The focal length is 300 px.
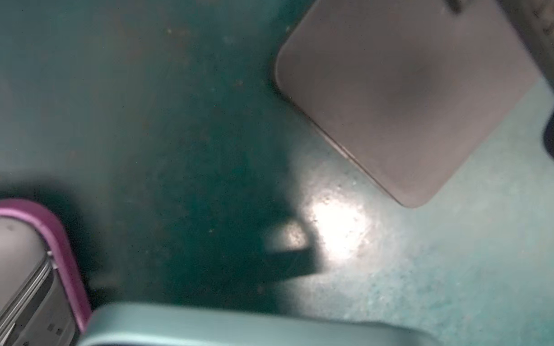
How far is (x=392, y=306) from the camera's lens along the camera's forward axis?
13.2cm

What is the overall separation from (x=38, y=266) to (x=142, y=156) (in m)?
0.04

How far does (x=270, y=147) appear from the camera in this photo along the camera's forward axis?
0.323ft

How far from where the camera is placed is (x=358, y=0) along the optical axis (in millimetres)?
86

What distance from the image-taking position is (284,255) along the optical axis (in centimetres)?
11.1

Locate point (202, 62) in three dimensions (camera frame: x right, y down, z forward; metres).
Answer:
(-0.022, -0.030, 0.087)

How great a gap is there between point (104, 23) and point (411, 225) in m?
0.12

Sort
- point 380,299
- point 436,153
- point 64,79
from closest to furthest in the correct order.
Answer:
point 64,79
point 436,153
point 380,299

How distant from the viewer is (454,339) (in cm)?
14.7

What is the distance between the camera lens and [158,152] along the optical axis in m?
0.09

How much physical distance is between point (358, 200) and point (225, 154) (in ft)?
0.17

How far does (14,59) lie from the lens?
0.07m

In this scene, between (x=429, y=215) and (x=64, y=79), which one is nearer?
(x=64, y=79)

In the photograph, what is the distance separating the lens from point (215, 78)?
0.291 feet

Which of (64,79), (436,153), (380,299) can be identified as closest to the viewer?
(64,79)

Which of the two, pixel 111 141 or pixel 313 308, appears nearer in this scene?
pixel 111 141

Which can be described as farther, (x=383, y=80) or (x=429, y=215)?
(x=429, y=215)

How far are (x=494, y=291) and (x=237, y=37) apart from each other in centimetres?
14.9

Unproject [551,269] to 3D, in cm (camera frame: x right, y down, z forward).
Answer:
(12.3, 4.1, 14.7)

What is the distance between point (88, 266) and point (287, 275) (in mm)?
69

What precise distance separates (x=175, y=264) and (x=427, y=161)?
0.09 meters

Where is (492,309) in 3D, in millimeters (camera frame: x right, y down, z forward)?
(98, 59, 147)

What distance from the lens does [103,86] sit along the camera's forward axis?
0.08 metres
